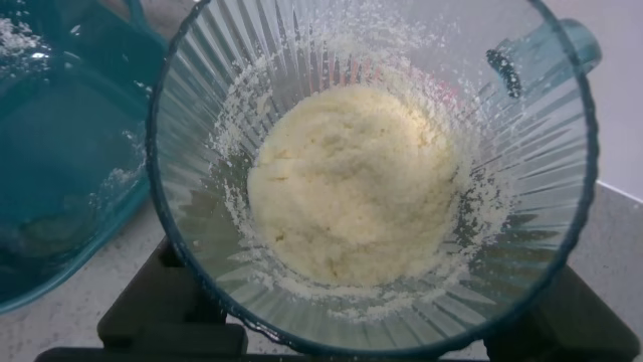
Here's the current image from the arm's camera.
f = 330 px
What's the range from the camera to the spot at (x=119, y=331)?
6.7 centimetres
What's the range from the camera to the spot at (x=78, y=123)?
27.3 centimetres
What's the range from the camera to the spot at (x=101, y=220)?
25.7 centimetres
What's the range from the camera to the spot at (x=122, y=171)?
27.1 centimetres
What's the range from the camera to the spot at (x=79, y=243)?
25.0 centimetres
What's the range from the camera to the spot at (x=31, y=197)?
25.1 centimetres
